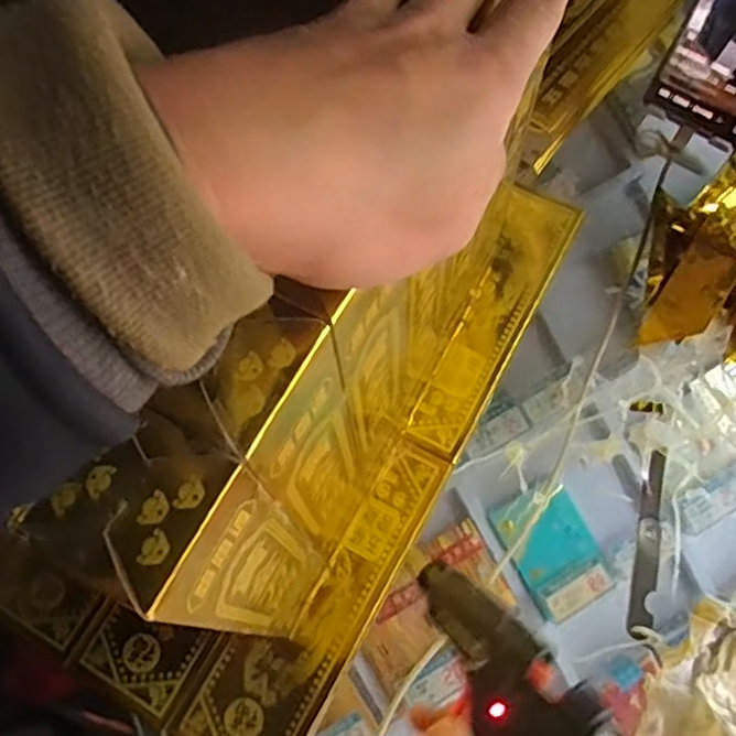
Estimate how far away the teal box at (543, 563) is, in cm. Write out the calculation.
Edges: (520, 494), (585, 607)
Real size parallel to the image plane: about 10.3 cm
Size in pixels = sqrt((585 - 520)^2 + (607 - 494)^2) = 130 px
Focal length: about 720 px
Depth = focal length * real size / size in pixels = 720 * 10.3 / 130 = 57.0 cm
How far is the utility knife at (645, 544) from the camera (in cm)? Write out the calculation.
Edges: (658, 450), (637, 639)
Real size parallel to the image plane: about 11.3 cm
Size in pixels = sqrt((658 - 637)^2 + (639 - 450)^2) = 190 px
Depth = focal length * real size / size in pixels = 720 * 11.3 / 190 = 42.8 cm
